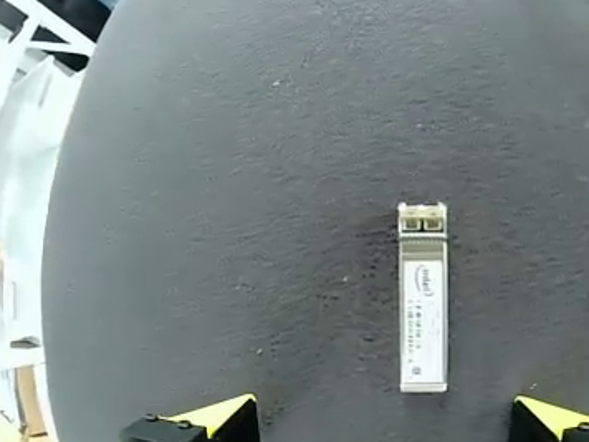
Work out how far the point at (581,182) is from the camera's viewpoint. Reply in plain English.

The distance between the camera and the point at (581,182) comes out to 8.8 centimeters.

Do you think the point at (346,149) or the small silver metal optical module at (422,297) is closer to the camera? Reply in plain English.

Between the point at (346,149) and the small silver metal optical module at (422,297), the one more in the foreground is the small silver metal optical module at (422,297).

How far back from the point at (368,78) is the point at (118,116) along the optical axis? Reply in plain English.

The camera's distance to the point at (118,116) is greater than its distance to the point at (368,78) by 4.1 centimeters.

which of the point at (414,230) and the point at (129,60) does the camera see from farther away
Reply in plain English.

Of the point at (414,230) and the point at (129,60), the one farther from the camera is the point at (129,60).

